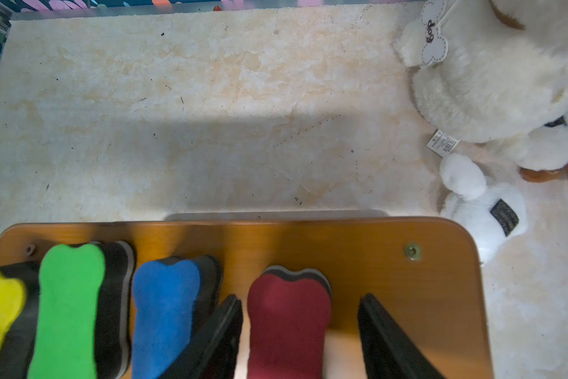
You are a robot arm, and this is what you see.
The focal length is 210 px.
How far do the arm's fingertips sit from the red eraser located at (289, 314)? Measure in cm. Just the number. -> 0.7
